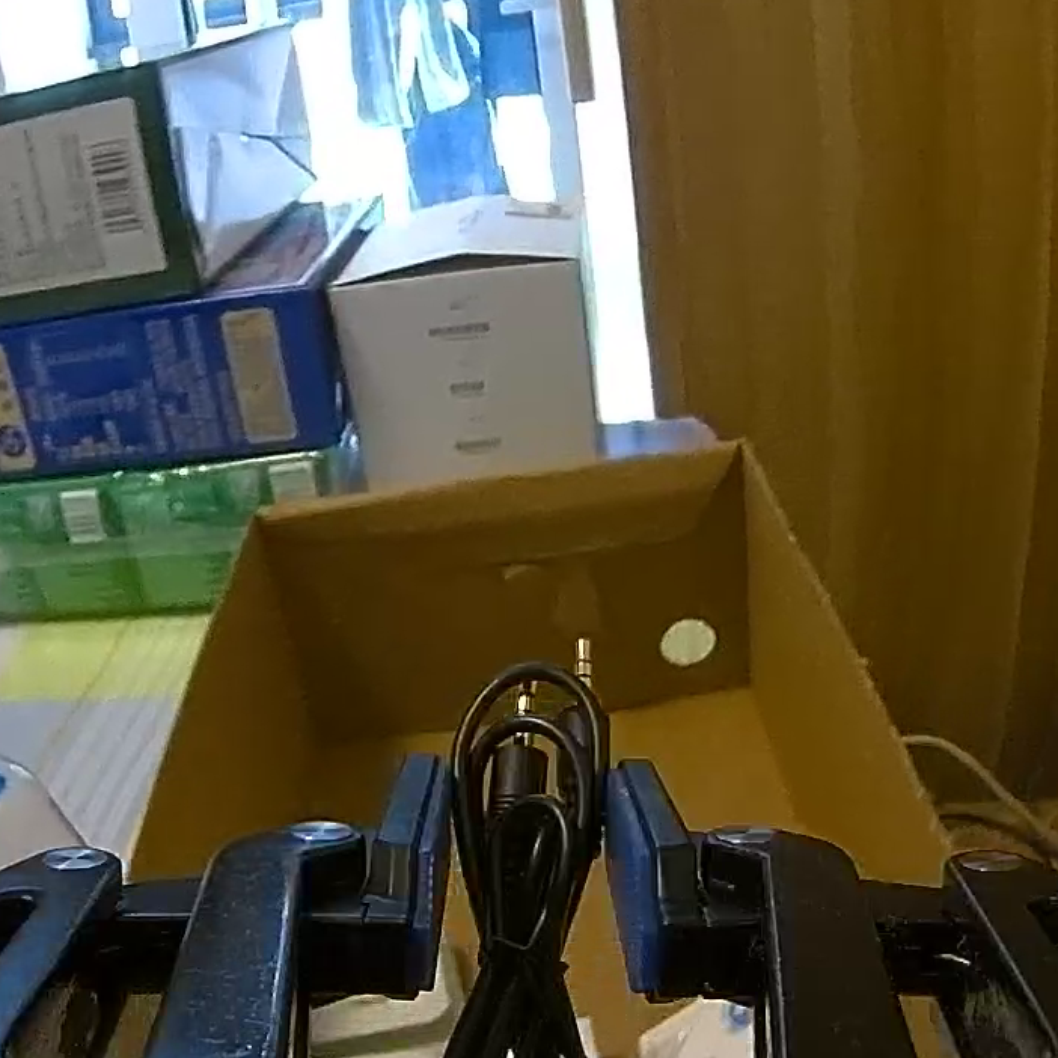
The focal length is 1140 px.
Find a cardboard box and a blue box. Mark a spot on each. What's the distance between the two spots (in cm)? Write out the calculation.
Cardboard box: pixel (457, 305), depth ≈ 56.9 cm
Blue box: pixel (223, 374), depth ≈ 57.5 cm
Offset across the image ≈ 12.7 cm
Depth offset = 57.5 - 56.9 = 0.6 cm
Distance = √(offset across the image² + depth offset²) = √(12.7² + 0.6²) = 12.7 cm
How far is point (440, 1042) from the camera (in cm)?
33.5
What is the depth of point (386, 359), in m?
0.58
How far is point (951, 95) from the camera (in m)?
0.68
